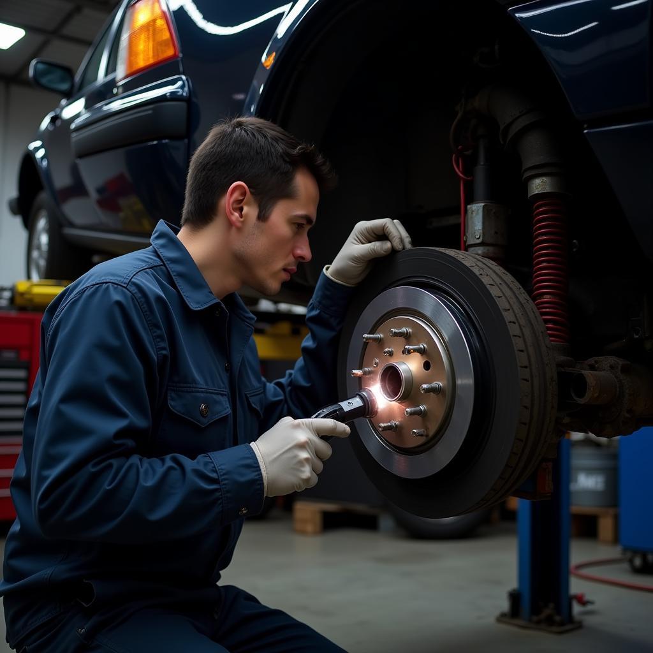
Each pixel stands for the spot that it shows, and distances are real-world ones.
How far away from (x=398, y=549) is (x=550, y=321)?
2.44 meters

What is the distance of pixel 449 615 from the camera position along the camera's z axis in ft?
7.43

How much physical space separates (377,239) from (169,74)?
2.23 feet

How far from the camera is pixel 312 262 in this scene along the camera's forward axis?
60.2 inches

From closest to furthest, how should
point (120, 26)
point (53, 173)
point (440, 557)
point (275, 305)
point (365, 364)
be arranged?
point (365, 364)
point (120, 26)
point (53, 173)
point (440, 557)
point (275, 305)

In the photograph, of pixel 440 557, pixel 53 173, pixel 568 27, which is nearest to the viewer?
pixel 568 27

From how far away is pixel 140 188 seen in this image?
68.5 inches

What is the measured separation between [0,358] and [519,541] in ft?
7.92

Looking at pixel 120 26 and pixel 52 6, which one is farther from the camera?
pixel 52 6

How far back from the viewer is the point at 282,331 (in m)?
3.45

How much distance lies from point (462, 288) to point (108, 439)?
529mm

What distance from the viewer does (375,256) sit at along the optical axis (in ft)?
3.99

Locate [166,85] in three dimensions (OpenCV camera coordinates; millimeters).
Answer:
(-354, -535, 1593)

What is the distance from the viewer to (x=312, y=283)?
5.12 ft

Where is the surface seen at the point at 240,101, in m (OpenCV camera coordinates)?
(-0.17, -0.45, 1.43)

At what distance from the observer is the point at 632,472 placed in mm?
3174

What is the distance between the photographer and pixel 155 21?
5.37 ft

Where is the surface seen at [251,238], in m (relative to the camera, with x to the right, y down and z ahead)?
(-0.12, -0.14, 1.16)

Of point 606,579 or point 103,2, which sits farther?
point 103,2

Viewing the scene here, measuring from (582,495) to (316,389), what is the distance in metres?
2.91

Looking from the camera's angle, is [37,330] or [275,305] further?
[275,305]

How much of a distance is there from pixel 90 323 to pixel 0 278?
27.4 feet

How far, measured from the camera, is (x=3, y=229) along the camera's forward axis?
859 centimetres
